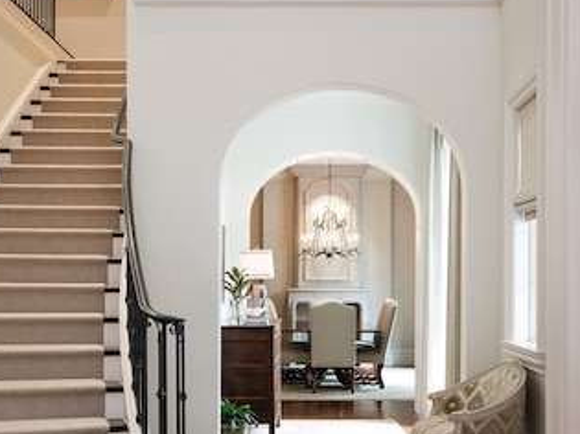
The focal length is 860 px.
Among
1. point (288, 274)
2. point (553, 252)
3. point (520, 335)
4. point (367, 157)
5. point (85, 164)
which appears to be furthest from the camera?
point (288, 274)

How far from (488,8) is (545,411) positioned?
2.86 metres

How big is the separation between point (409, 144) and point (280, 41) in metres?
3.74

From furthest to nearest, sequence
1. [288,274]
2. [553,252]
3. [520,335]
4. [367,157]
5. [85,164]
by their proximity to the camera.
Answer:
[288,274]
[367,157]
[85,164]
[520,335]
[553,252]

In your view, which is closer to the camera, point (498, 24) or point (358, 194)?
point (498, 24)

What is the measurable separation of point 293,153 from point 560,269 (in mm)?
5843

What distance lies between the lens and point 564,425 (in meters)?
3.86

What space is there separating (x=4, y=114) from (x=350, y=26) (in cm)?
326

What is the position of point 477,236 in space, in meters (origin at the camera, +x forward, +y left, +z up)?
(5.74, -1.26, -0.13)

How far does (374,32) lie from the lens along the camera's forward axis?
5.94 m

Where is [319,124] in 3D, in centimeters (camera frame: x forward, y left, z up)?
(949, -32, 100)

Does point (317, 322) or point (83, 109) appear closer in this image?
point (83, 109)

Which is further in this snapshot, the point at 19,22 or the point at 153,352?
the point at 19,22

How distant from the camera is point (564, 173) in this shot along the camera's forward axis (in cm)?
393

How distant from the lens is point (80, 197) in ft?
21.8

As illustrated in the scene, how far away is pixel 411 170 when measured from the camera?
9.35 meters

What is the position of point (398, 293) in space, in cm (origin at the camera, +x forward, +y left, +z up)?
(1435, -182, -128)

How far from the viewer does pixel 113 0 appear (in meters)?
10.4

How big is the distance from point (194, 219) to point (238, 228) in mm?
3883

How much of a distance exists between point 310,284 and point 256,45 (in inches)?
334

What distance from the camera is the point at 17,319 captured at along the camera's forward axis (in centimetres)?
532

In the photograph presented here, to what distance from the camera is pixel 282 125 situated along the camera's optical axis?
31.4 ft

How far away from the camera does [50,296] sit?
18.5 ft
